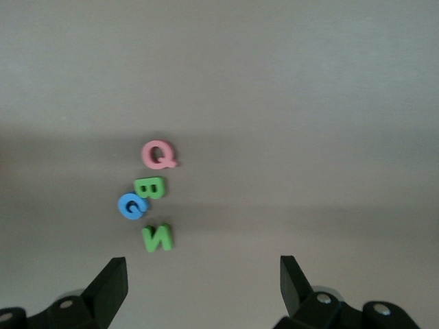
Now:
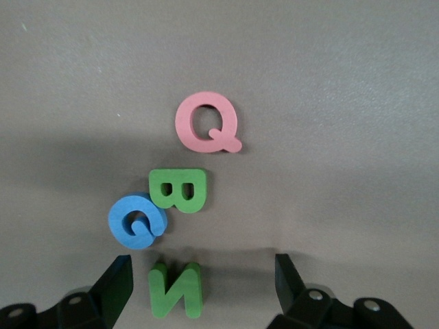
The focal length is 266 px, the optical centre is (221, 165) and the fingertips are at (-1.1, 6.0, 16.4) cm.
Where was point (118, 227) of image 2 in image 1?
[123, 210]
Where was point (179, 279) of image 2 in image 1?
[157, 231]
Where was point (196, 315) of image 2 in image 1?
[169, 248]
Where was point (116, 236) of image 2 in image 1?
[123, 214]
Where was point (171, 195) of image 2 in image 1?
[146, 191]
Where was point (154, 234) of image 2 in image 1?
[142, 211]
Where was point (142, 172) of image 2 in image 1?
[130, 181]
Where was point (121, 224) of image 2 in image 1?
[125, 208]
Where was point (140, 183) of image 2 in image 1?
[130, 186]
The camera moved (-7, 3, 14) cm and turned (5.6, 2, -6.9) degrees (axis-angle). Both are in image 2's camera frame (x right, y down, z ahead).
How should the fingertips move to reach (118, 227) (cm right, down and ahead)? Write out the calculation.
Match in image 1: (123, 210)
Lens distortion: small
With the camera's turn undone = (123, 210) rotated by (-5.6, -2, 6.9) degrees = (104, 225)
Parallax in x = 104 - 118 = -14 px
Pixels from centre = 104 - 221 = -117 px
Depth = (focal length * move right - pixels from centre * move ahead) / parallax = (266 * (-7) - (-117) * 14) / (-14) = (-1862 - (-1638)) / (-14) = -224 / (-14) = 16.0 cm
Right of the camera = (x - centre x) * depth / focal length = (118 - 221) * 16.0 / 266 = -6.2 cm
Down from the camera = (y - centre y) * depth / focal length = (227 - 165) * 16.0 / 266 = 3.7 cm
Offset = (right, down, depth) - fingertips = (-6.2, 3.7, 16.0) - (-1.1, 6.0, 16.4) = (-5.1, -2.3, -0.4) cm
Between the fingers? no
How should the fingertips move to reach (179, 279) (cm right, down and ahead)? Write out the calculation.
Match in image 1: (157, 231)
Lens distortion: small
With the camera's turn undone = (157, 231) rotated by (-5.6, -2, 6.9) degrees = (136, 251)
Parallax in x = 136 - 179 = -43 px
Pixels from centre = 136 - 221 = -85 px
Depth = (focal length * move right - pixels from centre * move ahead) / parallax = (266 * (-7) - (-85) * 14) / (-43) = (-1862 - (-1190)) / (-43) = -672 / (-43) = 15.6 cm
Right of the camera = (x - centre x) * depth / focal length = (179 - 221) * 15.6 / 266 = -2.5 cm
Down from the camera = (y - centre y) * depth / focal length = (279 - 165) * 15.6 / 266 = 6.7 cm
Offset = (right, down, depth) - fingertips = (-2.5, 6.7, 15.6) - (-1.1, 6.0, 16.4) = (-1.4, 0.7, -0.8) cm
Between the fingers? yes
